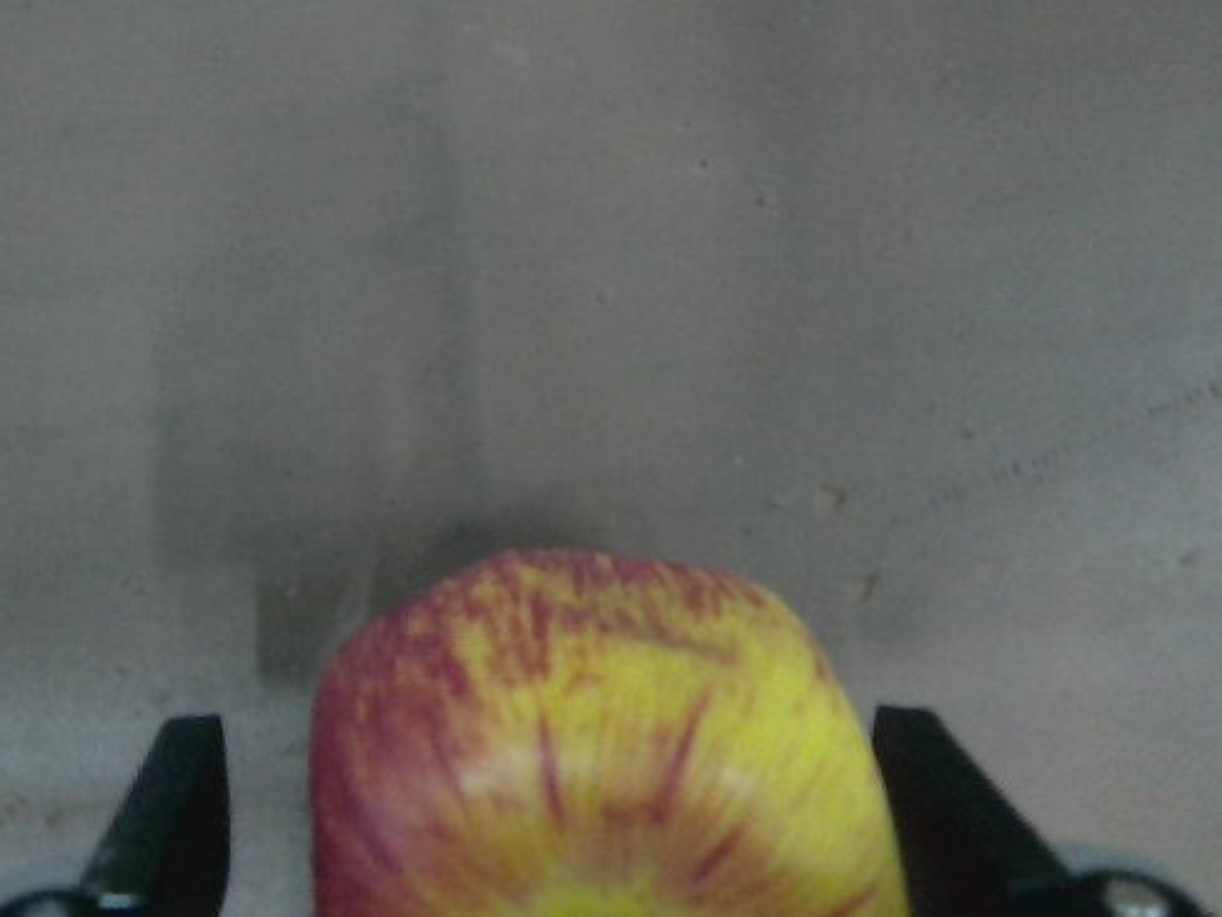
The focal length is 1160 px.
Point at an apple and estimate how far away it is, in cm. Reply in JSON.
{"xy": [582, 742], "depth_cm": 10.1}
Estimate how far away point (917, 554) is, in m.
0.161
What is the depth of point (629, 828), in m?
0.099
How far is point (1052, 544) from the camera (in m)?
0.163
